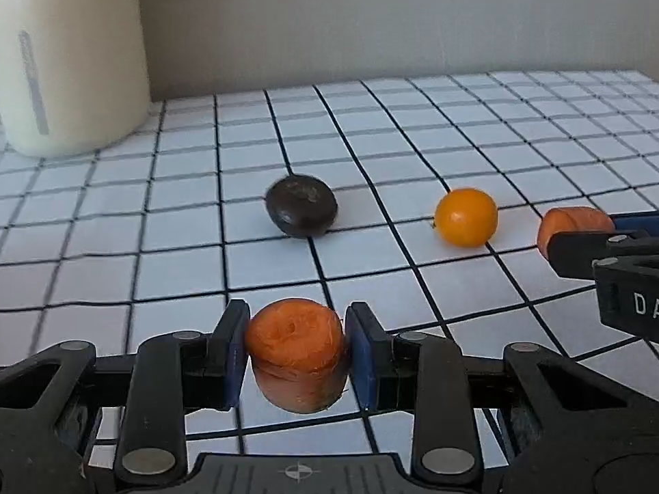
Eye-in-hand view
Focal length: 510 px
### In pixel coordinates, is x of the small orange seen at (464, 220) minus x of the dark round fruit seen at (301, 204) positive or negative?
positive

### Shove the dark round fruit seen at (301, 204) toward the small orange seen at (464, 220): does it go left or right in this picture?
right

